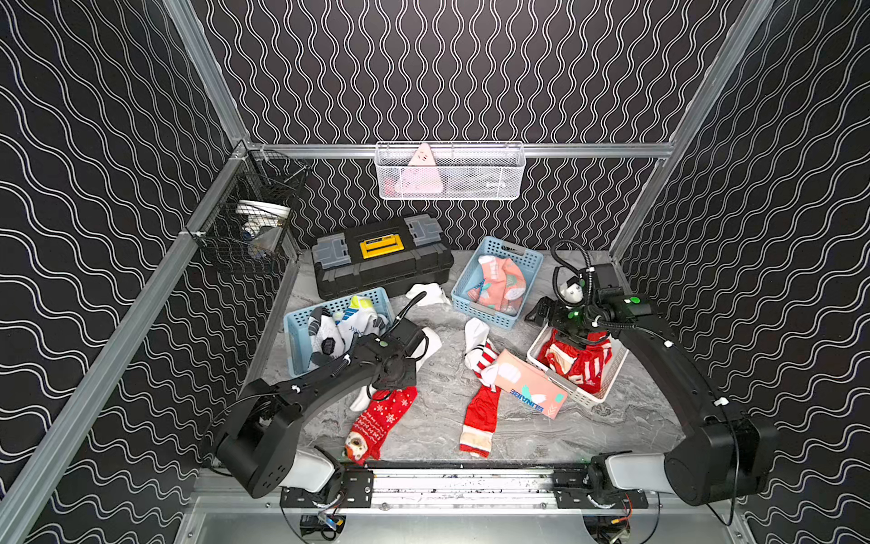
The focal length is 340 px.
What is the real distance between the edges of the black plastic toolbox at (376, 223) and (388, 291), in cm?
21.1
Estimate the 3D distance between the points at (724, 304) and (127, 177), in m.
1.236
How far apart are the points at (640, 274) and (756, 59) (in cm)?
61.1
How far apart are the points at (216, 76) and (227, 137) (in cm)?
14.5
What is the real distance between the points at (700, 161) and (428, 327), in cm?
85.5
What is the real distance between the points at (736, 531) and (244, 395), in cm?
100.1
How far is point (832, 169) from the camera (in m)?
0.557
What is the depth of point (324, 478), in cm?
63.1
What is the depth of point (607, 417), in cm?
86.4
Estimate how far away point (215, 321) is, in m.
0.847
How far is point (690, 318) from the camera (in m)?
0.874
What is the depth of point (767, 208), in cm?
67.2
